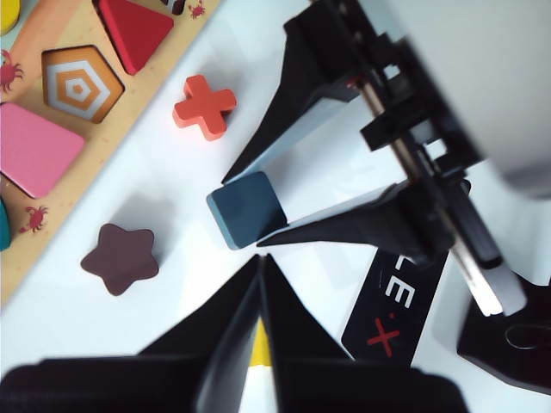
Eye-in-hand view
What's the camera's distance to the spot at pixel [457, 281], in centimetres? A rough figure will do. 31 cm.
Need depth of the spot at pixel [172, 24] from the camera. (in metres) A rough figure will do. 0.22 m.
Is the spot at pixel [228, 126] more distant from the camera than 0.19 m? Yes.
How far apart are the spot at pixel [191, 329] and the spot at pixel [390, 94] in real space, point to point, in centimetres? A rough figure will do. 11 cm.
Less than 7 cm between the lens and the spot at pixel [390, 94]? No.
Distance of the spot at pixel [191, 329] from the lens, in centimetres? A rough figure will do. 8 cm.
